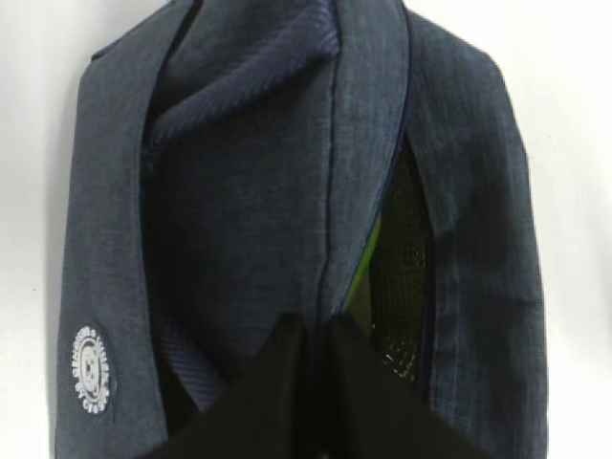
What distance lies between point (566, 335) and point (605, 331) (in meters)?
0.065

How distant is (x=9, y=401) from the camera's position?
253mm

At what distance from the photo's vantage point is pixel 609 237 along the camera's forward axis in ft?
1.666

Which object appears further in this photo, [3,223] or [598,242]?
[598,242]

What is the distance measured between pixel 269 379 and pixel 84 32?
0.273m

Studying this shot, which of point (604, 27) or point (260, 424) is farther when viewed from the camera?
point (604, 27)

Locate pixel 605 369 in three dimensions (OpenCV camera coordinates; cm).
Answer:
(30.6, 15.9, 48.4)

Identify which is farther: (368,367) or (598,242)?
(598,242)

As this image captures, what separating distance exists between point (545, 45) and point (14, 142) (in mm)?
482

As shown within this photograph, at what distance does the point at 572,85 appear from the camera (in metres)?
0.502

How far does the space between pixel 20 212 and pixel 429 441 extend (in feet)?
0.871

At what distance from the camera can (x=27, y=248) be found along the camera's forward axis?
0.262 metres

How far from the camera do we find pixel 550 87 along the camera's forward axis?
1.586ft

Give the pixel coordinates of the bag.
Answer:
[249, 191]

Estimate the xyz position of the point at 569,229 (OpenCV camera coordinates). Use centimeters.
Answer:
(26.5, 1.6, 47.8)

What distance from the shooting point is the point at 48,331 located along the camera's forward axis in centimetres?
26.1

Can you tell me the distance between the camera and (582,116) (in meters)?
0.506

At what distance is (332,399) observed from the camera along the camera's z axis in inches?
3.65

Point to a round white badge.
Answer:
[90, 368]
